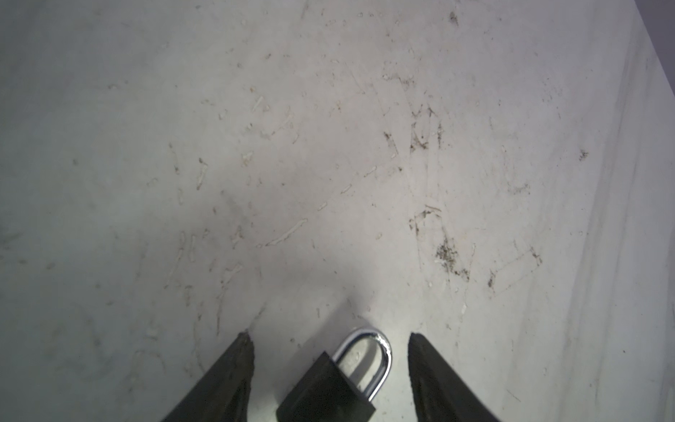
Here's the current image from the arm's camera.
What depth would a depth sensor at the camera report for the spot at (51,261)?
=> Around 8.0 centimeters
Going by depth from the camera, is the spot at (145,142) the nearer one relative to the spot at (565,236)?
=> Yes
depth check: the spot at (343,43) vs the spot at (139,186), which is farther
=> The spot at (343,43)
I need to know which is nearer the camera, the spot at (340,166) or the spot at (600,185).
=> The spot at (340,166)
